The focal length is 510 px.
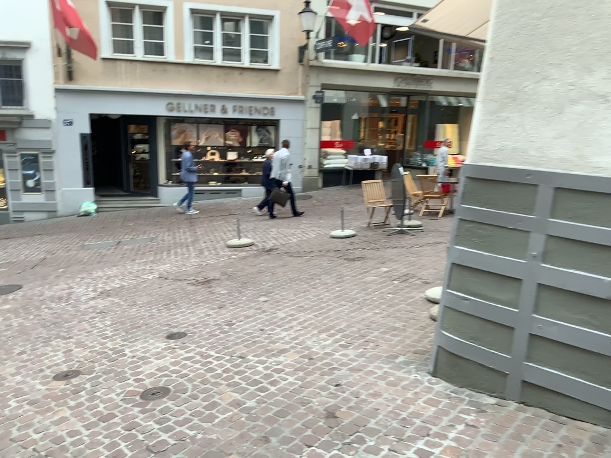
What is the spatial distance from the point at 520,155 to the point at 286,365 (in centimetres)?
219

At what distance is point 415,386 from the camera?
10.9 feet

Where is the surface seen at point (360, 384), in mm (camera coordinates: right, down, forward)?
(402, 1039, 3408)

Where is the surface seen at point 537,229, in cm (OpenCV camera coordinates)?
(129, 0, 277)

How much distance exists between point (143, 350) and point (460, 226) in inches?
110

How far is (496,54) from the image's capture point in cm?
294

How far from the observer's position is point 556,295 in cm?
272

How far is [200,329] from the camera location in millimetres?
4777

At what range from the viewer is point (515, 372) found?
2861 millimetres

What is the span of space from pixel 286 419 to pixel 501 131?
2100mm

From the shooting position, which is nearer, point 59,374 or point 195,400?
point 195,400

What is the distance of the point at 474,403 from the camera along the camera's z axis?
118 inches

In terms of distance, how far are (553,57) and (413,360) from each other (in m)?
2.23

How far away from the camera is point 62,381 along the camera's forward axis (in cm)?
380

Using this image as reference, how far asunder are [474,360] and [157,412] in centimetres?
198

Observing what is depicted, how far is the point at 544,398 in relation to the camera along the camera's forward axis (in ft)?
9.11

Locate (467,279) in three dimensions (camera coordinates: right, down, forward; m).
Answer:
(1.02, 0.30, 3.11)

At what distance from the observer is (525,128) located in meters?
2.83

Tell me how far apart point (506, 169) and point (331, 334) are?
7.24ft
